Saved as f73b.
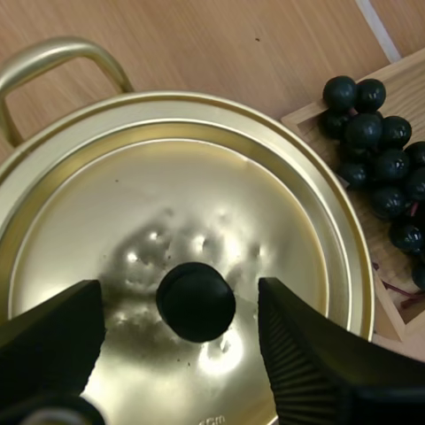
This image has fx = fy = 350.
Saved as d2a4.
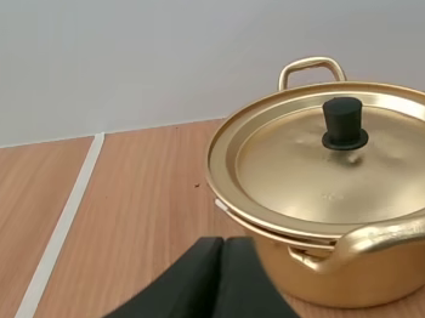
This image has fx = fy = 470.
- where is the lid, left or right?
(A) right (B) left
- (A)
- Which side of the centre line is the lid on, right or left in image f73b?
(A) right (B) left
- (B)
